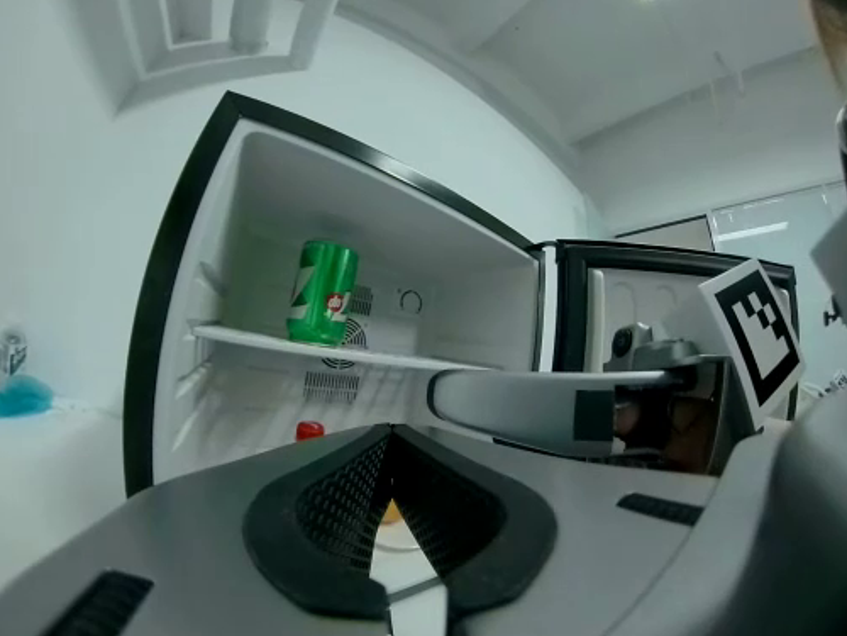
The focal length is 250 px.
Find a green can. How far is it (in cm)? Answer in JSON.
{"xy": [322, 290], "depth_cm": 25.3}
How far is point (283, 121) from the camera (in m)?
0.17
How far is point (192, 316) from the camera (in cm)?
15.3
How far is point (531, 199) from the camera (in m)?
1.30
